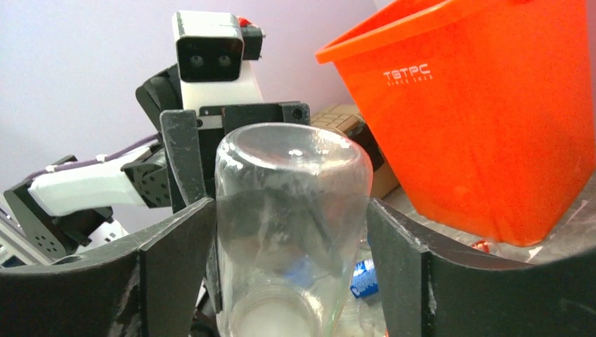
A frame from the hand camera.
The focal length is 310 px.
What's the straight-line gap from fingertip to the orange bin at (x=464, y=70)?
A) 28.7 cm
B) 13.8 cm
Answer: A
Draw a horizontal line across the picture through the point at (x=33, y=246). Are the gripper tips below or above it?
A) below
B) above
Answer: B
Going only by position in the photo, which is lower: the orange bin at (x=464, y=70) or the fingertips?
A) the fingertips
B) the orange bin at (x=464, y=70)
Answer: A
